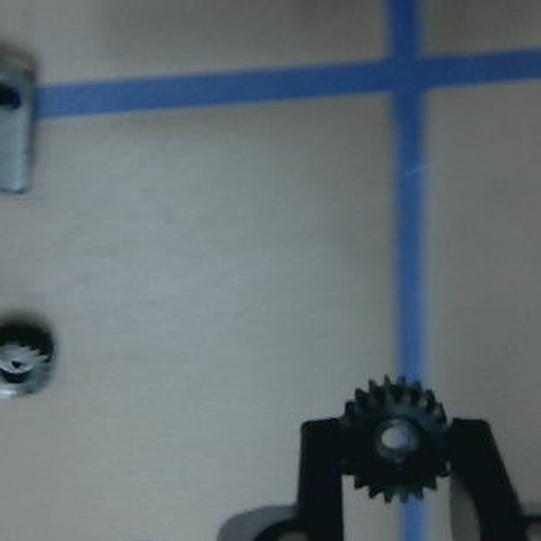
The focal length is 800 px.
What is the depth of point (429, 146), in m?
0.22
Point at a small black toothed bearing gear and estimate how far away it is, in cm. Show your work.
Location: (394, 422)
Opposite edges: (390, 380), (399, 497)
Apparent size = sqrt((399 - 390)^2 + (497 - 380)^2) = 117 px
Actual size: about 2.2 cm
Depth = focal length * actual size / apparent size = 800 * 2.2 / 117 = 15.0 cm
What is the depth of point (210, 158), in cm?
21.8
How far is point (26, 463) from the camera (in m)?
0.25
